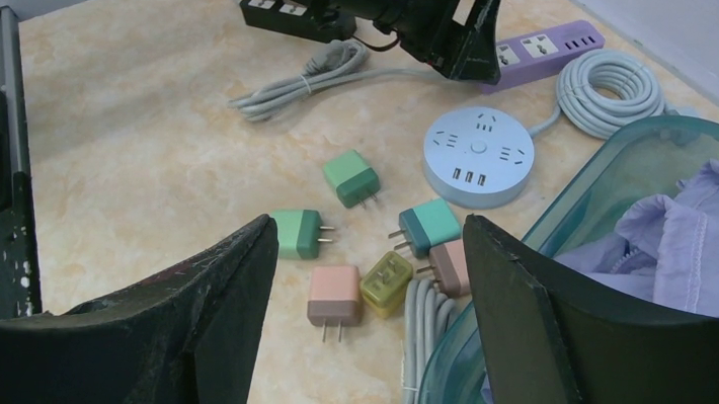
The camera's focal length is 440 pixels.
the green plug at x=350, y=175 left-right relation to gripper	left
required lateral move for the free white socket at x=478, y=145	right
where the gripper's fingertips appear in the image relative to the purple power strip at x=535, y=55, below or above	below
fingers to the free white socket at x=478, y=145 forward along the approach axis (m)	0.21
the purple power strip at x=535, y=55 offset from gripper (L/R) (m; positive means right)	0.18
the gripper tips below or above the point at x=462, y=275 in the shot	above
